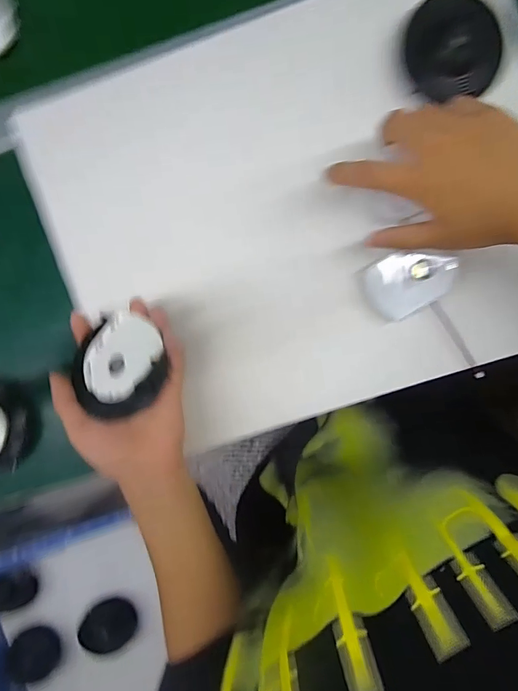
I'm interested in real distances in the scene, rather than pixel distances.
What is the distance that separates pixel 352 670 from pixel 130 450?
0.227 metres

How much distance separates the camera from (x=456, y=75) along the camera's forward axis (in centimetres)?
36.2

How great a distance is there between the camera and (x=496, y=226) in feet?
1.001

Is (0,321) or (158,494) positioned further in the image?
(0,321)

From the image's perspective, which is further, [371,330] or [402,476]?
[371,330]

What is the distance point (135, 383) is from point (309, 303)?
0.644 ft

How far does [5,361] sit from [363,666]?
74.4cm

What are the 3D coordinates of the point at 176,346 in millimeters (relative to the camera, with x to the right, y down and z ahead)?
(-73, 1, 366)

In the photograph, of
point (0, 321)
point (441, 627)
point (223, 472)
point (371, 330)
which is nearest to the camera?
point (441, 627)

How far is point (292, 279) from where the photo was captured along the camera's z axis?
434 millimetres

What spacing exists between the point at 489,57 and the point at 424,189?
159mm

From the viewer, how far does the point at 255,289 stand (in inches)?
17.31

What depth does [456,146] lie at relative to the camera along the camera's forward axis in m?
0.295

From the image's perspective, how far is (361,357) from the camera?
0.420m

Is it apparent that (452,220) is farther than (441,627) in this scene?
Yes

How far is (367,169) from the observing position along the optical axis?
1.093 ft

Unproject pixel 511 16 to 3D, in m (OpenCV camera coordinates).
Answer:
(0.225, -0.293, 0.365)

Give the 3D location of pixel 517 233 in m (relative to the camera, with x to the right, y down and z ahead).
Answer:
(0.193, -0.083, 0.301)

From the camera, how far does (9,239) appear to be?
2.454 feet

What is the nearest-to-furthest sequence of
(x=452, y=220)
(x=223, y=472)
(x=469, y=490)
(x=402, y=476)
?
(x=469, y=490) → (x=452, y=220) → (x=402, y=476) → (x=223, y=472)

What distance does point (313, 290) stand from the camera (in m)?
0.431

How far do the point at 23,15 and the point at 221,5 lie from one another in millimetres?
287
